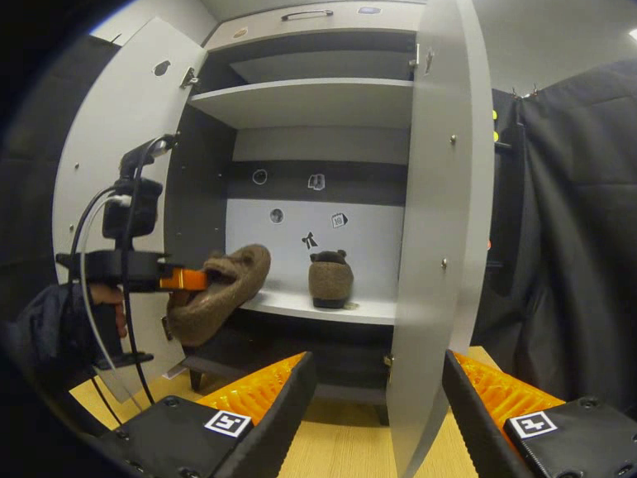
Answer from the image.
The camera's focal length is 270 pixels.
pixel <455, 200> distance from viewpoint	150 millimetres
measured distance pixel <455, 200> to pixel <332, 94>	417 millimetres
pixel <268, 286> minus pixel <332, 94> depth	106 millimetres
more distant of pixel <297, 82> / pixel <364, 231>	pixel <364, 231>
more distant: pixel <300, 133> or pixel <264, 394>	pixel <300, 133>
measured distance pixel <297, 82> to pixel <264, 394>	505 millimetres
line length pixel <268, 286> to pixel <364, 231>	285 millimetres
